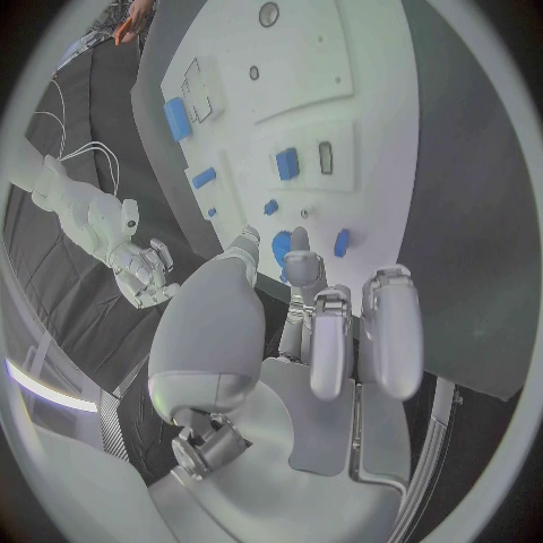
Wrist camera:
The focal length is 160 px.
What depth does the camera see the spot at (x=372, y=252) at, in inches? ~5.8 inches.
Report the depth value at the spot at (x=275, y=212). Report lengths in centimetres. ~21.0 centimetres.
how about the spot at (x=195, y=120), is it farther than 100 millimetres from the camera Yes.
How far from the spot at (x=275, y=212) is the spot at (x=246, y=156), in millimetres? ~73 millimetres.
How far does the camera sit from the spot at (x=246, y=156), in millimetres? ~179 millimetres.
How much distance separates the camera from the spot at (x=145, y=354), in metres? ~0.892 metres.
